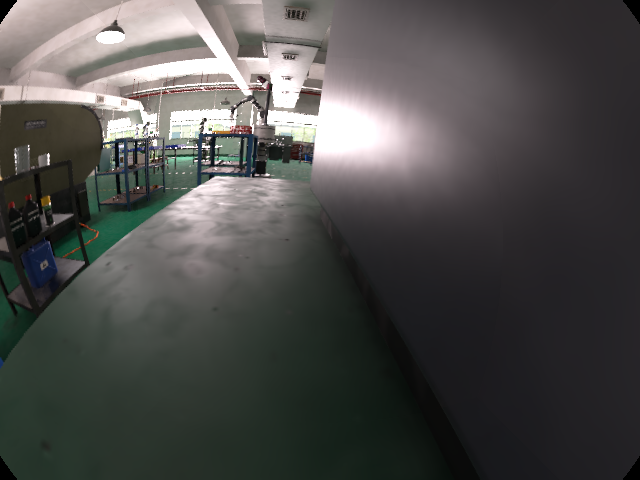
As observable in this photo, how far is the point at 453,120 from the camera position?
0.119ft

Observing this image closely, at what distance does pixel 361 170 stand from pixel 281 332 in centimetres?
6.9

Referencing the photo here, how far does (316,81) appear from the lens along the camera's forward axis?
964.7cm

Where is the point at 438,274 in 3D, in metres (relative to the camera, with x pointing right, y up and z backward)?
(0.024, -0.007, -0.042)

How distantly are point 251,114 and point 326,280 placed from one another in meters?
13.57

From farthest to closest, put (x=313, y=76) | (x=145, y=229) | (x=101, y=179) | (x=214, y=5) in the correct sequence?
(x=313, y=76) → (x=101, y=179) → (x=214, y=5) → (x=145, y=229)

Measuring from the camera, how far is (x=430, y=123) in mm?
44

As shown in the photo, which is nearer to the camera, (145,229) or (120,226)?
(145,229)

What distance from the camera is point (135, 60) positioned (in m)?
4.80

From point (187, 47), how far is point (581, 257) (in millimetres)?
9561

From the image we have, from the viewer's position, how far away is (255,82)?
9.19 m

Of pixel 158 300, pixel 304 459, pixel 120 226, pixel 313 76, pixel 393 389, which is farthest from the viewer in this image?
pixel 313 76

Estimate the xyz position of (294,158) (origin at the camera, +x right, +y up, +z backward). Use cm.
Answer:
(-141.1, 450.9, -1229.4)

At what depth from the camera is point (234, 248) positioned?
13.8cm

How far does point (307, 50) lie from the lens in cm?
373.7

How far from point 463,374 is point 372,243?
50 millimetres

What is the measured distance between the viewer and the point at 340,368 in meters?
0.07

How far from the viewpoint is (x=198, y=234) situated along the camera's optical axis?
0.493ft

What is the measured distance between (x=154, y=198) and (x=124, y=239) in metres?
3.96

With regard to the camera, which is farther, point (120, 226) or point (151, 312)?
point (120, 226)

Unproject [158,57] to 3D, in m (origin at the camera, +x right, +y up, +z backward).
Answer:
(-5.796, 6.549, -5.052)

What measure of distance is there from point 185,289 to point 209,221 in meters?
0.10

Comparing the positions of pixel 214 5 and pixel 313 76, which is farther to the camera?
pixel 313 76
